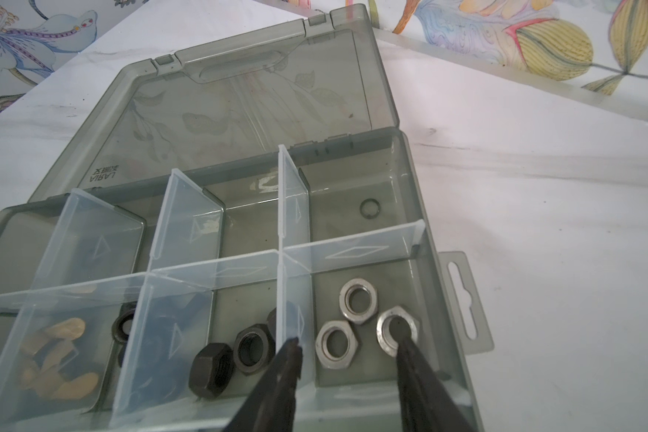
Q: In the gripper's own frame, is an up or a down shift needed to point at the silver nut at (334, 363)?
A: down
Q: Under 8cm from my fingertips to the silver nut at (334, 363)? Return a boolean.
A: true
